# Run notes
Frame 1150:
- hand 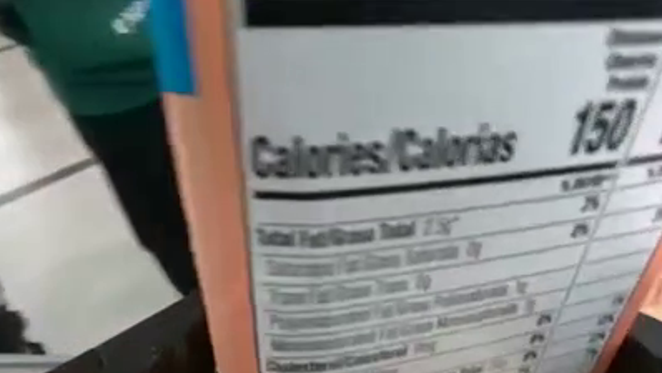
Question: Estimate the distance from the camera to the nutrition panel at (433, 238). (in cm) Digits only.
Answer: 5.5

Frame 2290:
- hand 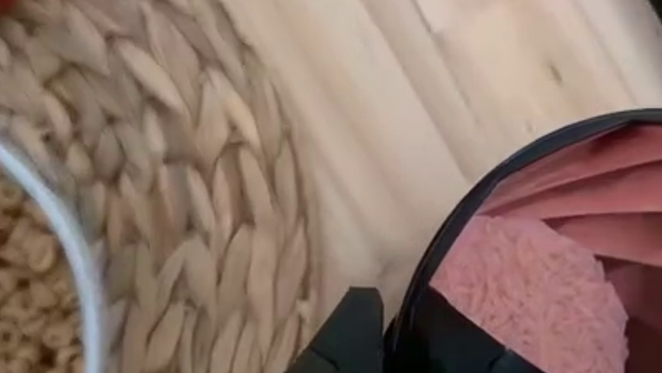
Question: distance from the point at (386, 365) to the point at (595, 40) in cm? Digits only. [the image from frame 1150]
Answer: 4.2

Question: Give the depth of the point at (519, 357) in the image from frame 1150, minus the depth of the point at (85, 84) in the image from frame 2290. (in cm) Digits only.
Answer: -16.6

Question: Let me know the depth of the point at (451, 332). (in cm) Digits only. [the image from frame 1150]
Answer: 6.4

